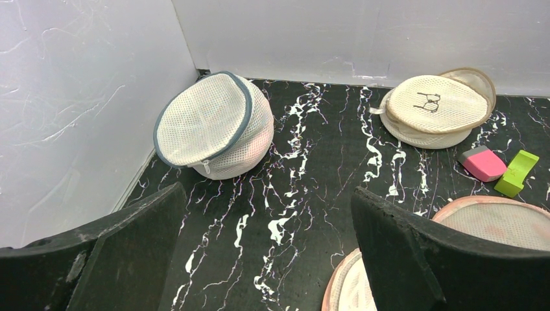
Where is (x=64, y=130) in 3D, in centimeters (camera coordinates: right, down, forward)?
(-28.6, -3.9, 38.6)

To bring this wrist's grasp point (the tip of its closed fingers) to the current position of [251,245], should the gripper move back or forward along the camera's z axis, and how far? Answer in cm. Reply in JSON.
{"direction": "forward", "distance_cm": 24.6}

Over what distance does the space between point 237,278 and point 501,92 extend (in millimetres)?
601

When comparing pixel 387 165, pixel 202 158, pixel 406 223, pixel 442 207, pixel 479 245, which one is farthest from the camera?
pixel 387 165

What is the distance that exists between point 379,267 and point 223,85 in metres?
0.374

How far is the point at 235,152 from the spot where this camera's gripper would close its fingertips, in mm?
271

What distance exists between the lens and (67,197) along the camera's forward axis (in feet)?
1.316

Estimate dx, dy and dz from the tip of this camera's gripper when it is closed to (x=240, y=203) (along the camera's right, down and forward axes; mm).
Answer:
(-43, 53, 290)

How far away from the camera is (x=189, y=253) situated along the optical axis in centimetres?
39.7

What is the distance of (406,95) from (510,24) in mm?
198

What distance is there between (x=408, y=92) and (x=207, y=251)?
0.440m

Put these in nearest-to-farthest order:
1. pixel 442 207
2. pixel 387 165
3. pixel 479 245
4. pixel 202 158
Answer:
pixel 479 245 → pixel 202 158 → pixel 442 207 → pixel 387 165

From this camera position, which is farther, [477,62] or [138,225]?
[477,62]

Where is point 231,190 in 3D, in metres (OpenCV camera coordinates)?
(-0.062, 0.053, 0.456)

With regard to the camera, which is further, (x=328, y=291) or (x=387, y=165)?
(x=387, y=165)

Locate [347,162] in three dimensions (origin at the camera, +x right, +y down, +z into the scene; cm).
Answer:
(12.9, 0.8, 47.0)

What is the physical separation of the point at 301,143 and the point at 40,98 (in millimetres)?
384

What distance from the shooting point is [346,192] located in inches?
17.09

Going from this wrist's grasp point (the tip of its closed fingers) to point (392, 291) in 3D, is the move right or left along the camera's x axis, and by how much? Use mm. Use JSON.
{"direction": "right", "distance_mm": 45}

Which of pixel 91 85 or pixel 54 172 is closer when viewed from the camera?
pixel 54 172

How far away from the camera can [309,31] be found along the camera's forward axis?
0.560 meters

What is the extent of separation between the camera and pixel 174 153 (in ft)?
1.316

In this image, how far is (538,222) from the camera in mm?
374

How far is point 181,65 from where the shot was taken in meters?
0.634

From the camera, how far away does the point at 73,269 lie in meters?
0.067

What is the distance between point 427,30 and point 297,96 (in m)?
0.266

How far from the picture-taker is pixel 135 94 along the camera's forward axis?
50.9 centimetres
